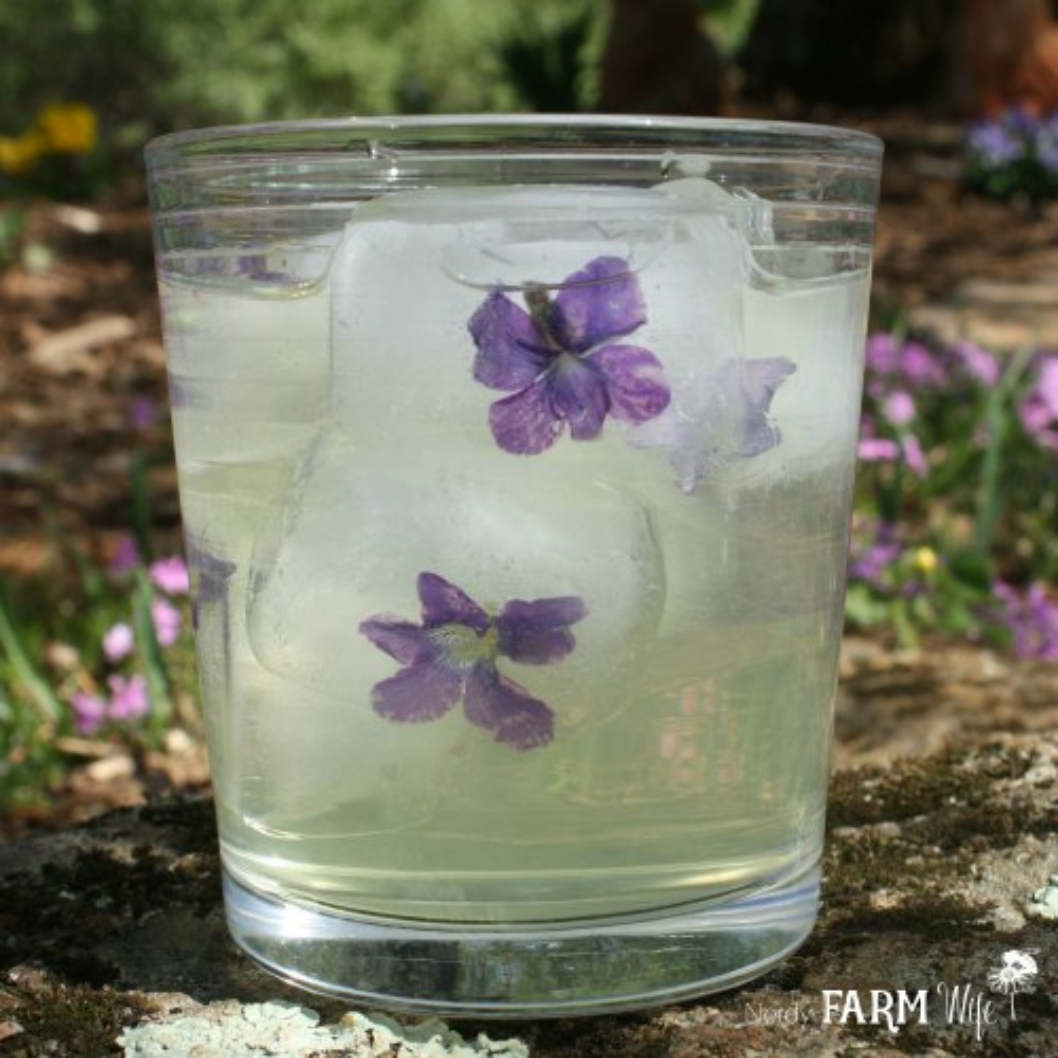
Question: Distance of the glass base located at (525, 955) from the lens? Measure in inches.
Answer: roughly 11.6 inches

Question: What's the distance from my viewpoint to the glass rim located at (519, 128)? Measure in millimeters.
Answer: roughly 282 millimeters

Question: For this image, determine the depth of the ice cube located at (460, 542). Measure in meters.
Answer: roughly 0.285 meters

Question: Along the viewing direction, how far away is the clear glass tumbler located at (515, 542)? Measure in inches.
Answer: roughly 11.2 inches

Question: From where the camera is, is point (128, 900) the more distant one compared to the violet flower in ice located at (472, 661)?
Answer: yes

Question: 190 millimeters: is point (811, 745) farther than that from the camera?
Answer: yes

